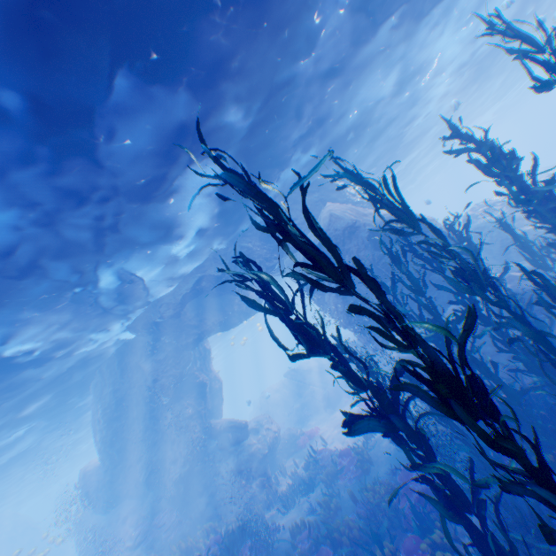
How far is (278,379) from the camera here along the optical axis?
2996 inches

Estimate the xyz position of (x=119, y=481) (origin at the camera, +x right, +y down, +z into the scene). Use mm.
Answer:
(-10954, 14072, 19599)

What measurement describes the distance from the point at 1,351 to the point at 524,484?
15277mm

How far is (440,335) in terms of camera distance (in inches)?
279

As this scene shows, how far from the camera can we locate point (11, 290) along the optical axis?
875cm

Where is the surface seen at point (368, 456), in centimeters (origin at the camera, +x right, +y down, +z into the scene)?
(398, 783, 1248)

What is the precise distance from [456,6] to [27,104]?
16628 millimetres

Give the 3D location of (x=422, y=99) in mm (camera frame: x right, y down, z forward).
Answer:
(9397, -11593, 18431)

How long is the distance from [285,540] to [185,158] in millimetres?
14434

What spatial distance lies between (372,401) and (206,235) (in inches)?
459

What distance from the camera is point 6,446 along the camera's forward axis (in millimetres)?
19492

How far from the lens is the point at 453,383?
255cm

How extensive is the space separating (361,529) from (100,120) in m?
12.9

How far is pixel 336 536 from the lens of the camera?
9071mm

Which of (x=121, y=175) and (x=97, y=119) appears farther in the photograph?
(x=121, y=175)

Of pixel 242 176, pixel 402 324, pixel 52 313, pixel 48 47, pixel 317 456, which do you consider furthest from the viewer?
pixel 317 456

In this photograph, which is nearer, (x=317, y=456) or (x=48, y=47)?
(x=48, y=47)

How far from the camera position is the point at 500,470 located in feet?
22.3

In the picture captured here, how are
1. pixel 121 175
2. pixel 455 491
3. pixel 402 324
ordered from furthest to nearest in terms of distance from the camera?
pixel 121 175 > pixel 455 491 > pixel 402 324

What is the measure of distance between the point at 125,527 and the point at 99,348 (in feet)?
39.9

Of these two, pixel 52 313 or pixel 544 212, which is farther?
pixel 52 313

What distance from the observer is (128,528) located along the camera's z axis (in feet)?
59.1

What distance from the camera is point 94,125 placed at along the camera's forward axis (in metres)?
6.45
